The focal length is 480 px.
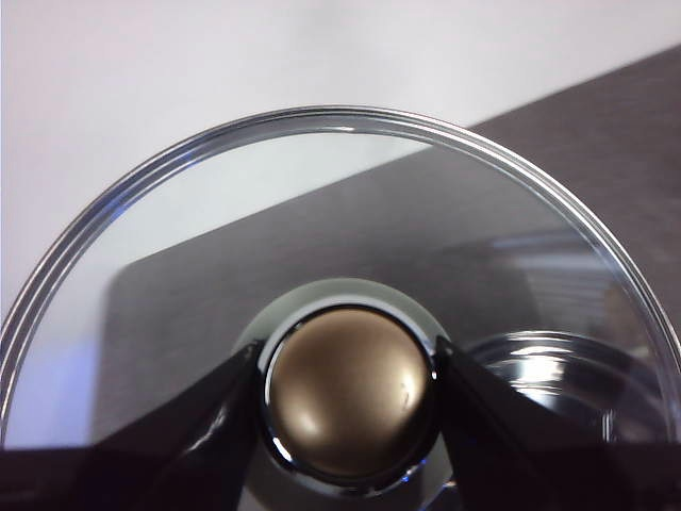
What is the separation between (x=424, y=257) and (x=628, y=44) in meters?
0.455

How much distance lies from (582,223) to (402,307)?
0.310 feet

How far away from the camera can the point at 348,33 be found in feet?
2.051

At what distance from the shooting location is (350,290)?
122 mm

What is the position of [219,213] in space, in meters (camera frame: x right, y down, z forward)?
(-0.184, -0.061, 0.692)

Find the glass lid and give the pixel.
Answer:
[318,181]

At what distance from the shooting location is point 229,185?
0.673 meters

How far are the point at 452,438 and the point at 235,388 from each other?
0.165 feet

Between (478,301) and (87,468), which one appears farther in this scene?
(478,301)

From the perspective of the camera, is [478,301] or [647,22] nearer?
[478,301]

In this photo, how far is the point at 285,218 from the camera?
26.87 inches

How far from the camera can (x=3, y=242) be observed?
0.653 m

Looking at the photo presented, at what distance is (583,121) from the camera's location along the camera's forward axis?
70.8 centimetres

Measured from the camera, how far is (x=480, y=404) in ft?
0.308

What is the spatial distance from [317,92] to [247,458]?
59.4 centimetres

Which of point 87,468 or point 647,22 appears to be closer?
point 87,468

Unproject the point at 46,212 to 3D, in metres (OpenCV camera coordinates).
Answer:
(-0.402, -0.058, 0.647)

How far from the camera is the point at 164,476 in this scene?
0.074m
